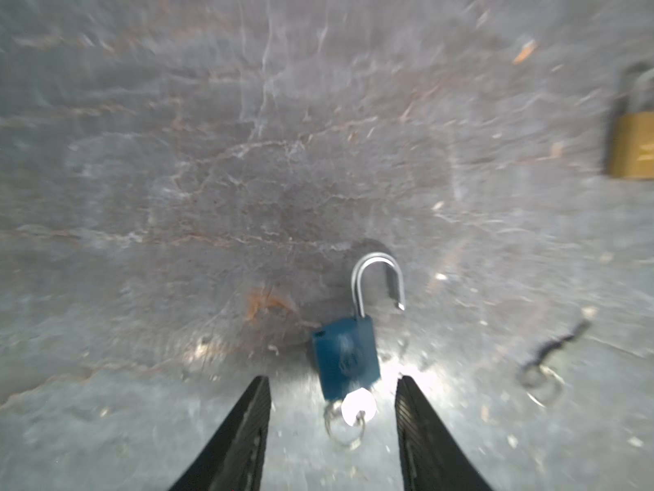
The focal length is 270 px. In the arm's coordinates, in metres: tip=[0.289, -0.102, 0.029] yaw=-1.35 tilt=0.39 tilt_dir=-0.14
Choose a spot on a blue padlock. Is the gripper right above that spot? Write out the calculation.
Blue padlock: at (345, 357)
Going straight down, the gripper lands at: (324, 378)
Gap right in the picture ≈ 0.008 m
Gap up in the picture ≈ 0.007 m
Picture right, in the arm's axes = (cos(yaw), sin(yaw)) = (cos(-1.35), sin(-1.35)) = (0.219, -0.976)
Picture up, in the arm's axes = (-sin(yaw), cos(yaw)) = (0.976, 0.219)
Move = gap right * picture right + gap up * picture up = 0.008 * (0.219, -0.976) + 0.007 * (0.976, 0.219) = (0.009, -0.006) m
Goal = tip + move = (0.289, -0.102) + (0.009, -0.006) = (0.298, -0.108) m
Length of the move = sqrt(0.009^2 + (-0.006)^2) = 0.011 m
Lined up (within 0.02 m)? 0.011 < 0.02, so yes
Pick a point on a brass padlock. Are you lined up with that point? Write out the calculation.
Brass padlock: at (644, 144)
Going straight down, the gripper lands at: (324, 378)
Gap right in the picture ≈ 0.130 m
Gap up in the picture ≈ 0.083 m
Picture right, in the arm's axes = (cos(yaw), sin(yaw)) = (cos(-1.35), sin(-1.35)) = (0.219, -0.976)
Picture up, in the arm's axes = (-sin(yaw), cos(yaw)) = (0.976, 0.219)
Move = gap right * picture right + gap up * picture up = 0.130 * (0.219, -0.976) + 0.083 * (0.976, 0.219) = (0.109, -0.109) m
Goal = tip + move = (0.289, -0.102) + (0.109, -0.109) = (0.398, -0.211) m
Length of the move = sqrt(0.109^2 + (-0.109)^2) = 0.154 m
Lined up (within 0.02 m)? 0.154 >= 0.02, so no
